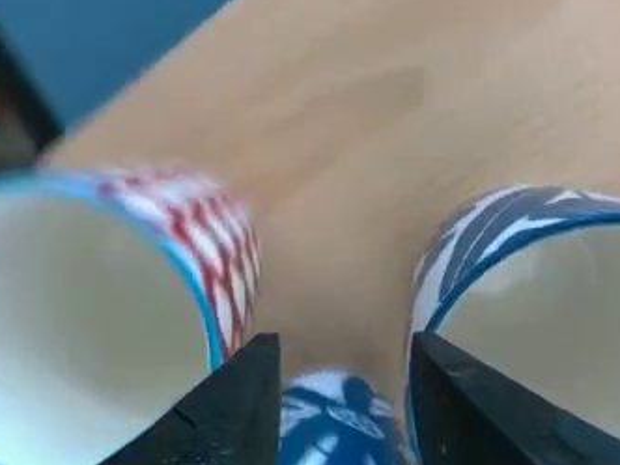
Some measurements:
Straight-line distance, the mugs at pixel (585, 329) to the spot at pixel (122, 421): 163 millimetres.
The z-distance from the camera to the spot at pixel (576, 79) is 221 millimetres.
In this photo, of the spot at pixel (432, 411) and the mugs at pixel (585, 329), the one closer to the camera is the spot at pixel (432, 411).
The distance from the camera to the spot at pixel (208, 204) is 195 millimetres.
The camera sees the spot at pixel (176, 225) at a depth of 148 millimetres.
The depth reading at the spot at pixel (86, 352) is 210 millimetres.
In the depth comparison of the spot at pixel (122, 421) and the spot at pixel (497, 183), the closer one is the spot at pixel (122, 421).
